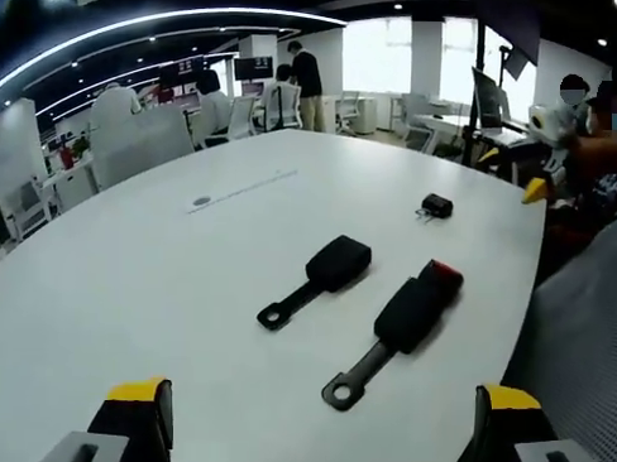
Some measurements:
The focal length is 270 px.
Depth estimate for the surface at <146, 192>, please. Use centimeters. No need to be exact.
66 cm.
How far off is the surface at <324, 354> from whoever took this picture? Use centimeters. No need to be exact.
That's 23 cm.
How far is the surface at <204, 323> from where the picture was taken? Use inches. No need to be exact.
It's 11 in away.
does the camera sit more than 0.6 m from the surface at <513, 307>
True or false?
false
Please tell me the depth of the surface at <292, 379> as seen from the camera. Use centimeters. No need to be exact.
Around 21 cm.
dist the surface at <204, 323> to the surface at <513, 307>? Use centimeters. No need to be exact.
approx 37 cm
